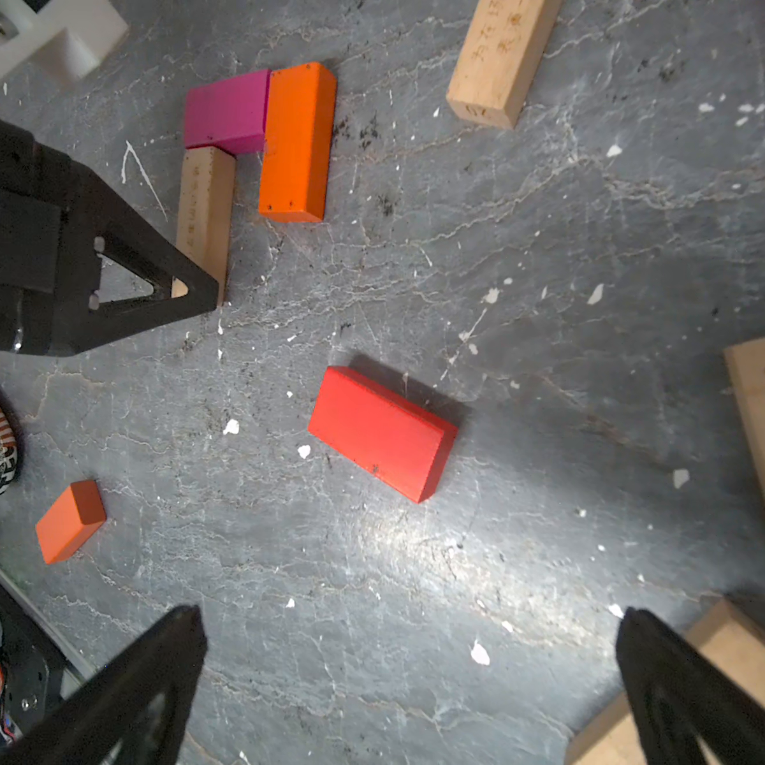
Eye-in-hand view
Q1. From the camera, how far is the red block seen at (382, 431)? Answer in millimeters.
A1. Roughly 171mm.

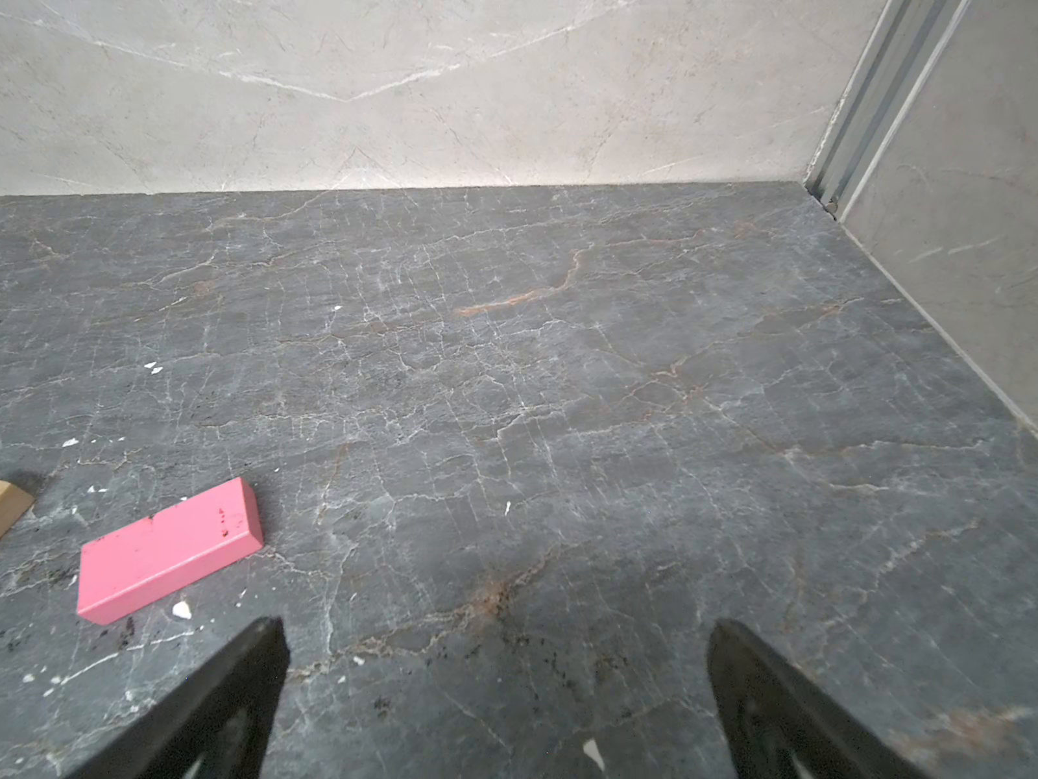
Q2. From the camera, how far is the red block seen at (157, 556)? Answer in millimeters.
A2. Roughly 166mm.

